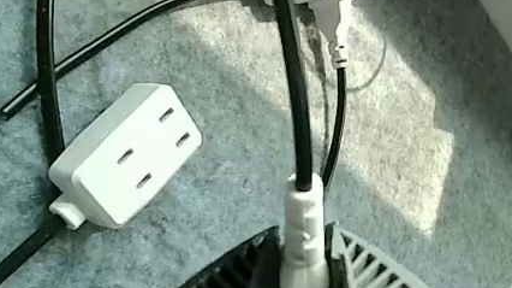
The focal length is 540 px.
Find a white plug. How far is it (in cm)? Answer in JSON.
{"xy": [140, 142], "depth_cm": 19.5}
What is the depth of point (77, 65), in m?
0.201
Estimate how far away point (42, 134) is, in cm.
18.9
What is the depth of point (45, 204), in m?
0.187
